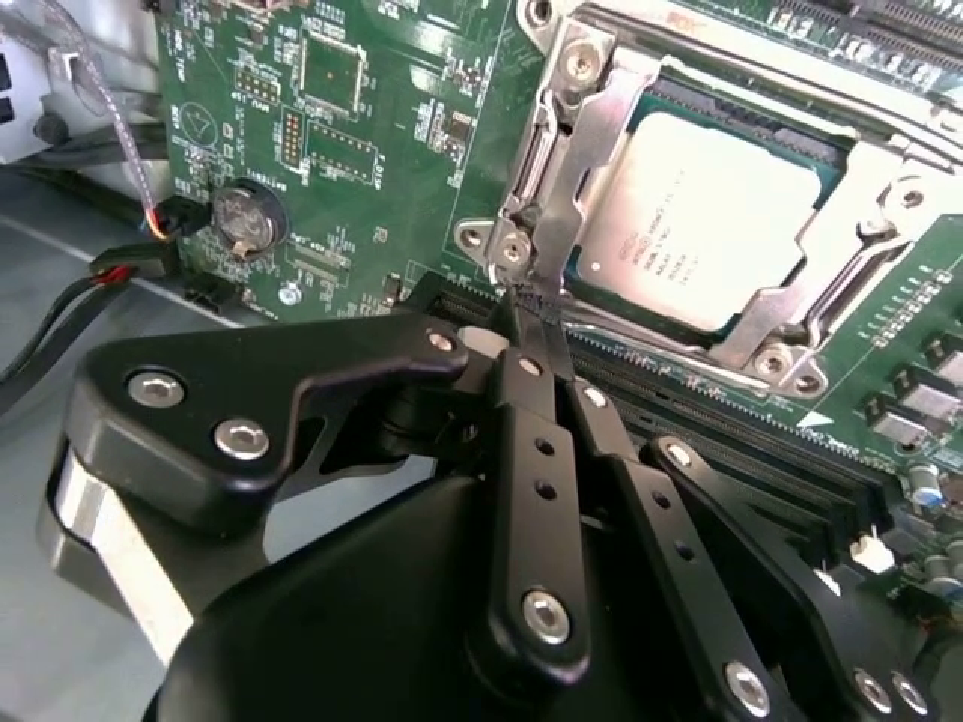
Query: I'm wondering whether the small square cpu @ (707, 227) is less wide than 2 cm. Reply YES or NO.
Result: NO.
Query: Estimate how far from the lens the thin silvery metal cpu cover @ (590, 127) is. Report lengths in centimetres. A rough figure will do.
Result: 13 cm.
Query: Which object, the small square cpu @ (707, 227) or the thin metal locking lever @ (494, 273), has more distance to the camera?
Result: The thin metal locking lever.
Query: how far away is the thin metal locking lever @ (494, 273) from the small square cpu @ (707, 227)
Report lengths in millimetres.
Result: 59 mm.
